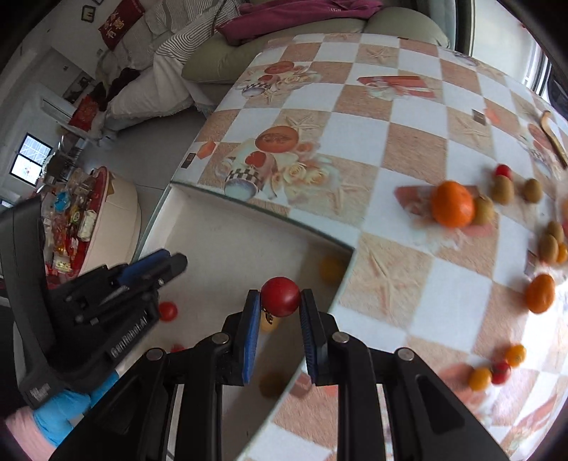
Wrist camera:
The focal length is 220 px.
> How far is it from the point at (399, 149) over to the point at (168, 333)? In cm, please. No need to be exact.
about 30 cm
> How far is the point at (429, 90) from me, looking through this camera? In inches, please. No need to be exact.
about 7 in
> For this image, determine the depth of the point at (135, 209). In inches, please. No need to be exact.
about 42 in
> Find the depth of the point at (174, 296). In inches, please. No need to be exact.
about 8 in
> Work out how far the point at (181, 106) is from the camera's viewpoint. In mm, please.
about 1011 mm
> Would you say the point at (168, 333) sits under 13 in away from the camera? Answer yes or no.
yes
